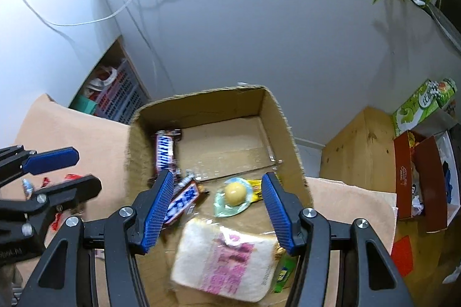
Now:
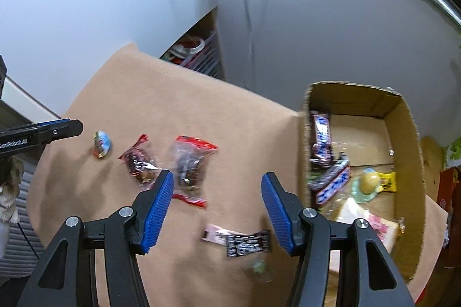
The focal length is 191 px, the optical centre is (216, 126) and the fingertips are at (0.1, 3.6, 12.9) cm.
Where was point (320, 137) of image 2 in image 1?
[160, 158]
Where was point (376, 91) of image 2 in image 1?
[223, 92]
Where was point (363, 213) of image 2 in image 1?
[216, 232]
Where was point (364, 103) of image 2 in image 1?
[218, 108]
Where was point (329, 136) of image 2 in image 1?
[172, 154]
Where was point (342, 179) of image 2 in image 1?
[186, 197]
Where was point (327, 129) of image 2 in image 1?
[170, 148]
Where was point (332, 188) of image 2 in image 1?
[176, 207]
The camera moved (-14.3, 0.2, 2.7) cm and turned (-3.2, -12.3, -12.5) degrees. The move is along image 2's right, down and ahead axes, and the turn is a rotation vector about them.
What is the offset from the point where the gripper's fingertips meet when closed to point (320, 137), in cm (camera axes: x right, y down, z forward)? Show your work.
Same point in image 1: (160, 158)
Lens distortion: too large to triangulate
Depth ≈ 19.7 cm
Right of the camera ≈ 12.0 cm
Down from the camera ≈ 1.2 cm
Offset = (right, down, depth) - fingertips = (12.0, 1.2, 19.7) - (0.1, 3.6, 12.9) = (11.9, -2.4, 6.8) cm
Is that point where the fingertips would close? no
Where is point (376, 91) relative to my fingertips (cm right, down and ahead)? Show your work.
Same point in image 1: (223, 92)
Lens distortion: too large to triangulate
Depth ≈ 17.6 cm
Right of the camera ≈ 20.5 cm
Down from the camera ≈ -4.6 cm
Offset = (right, down, depth) - fingertips = (20.5, -4.6, 17.6) - (0.1, 3.6, 12.9) = (20.4, -8.2, 4.7) cm
Is that point where the fingertips would close? no
